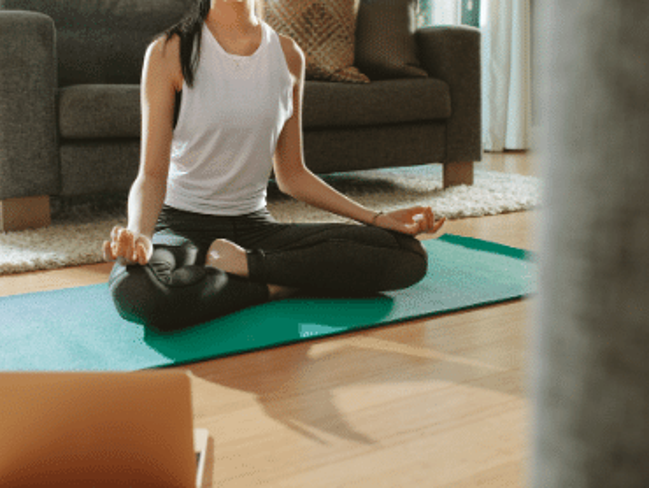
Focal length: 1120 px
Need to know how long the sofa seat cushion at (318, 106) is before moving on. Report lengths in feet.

4.8 feet.

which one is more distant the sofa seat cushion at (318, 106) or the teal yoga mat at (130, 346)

The sofa seat cushion.

